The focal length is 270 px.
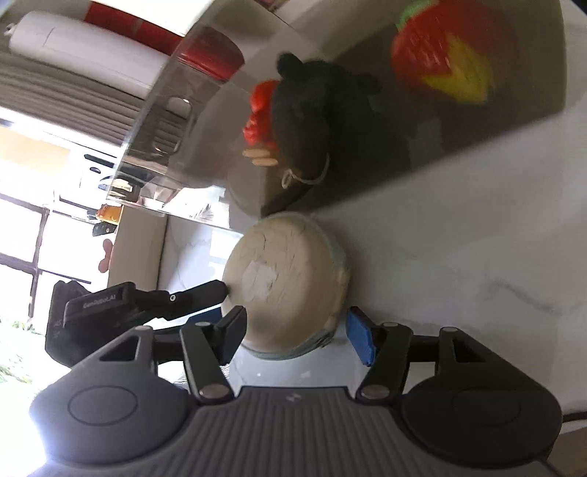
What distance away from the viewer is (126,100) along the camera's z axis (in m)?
1.288

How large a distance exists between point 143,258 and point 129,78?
4.877 feet

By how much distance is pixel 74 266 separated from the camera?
2.442 metres

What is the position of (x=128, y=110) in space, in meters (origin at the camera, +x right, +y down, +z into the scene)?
(-1.053, -0.860, 1.296)

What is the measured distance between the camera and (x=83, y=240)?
254.3 cm

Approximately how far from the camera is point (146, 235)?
0.451 metres

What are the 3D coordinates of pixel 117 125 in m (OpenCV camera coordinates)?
(-1.077, -0.740, 1.249)

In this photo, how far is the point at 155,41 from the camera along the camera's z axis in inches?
47.35

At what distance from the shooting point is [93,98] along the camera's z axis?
3.684ft

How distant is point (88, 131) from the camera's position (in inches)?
44.15

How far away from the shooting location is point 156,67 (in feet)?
4.004

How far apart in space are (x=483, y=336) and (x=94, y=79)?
202.4 cm

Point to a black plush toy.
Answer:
(323, 128)
